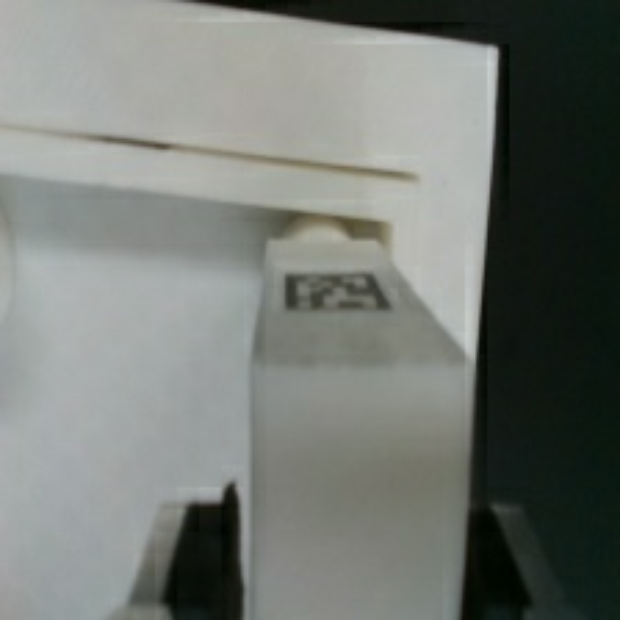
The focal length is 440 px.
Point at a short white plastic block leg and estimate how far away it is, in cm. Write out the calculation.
Location: (363, 402)
Edges: (253, 430), (469, 430)
Span in the image = 469 - 253 = 216 px
Actual span ~ 3.2 cm
Distance from the camera = focal length * actual span / span in the image = 440 * 3.2 / 216 = 6.5 cm
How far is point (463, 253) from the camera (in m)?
0.126
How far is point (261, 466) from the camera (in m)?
0.064
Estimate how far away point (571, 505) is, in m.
0.170
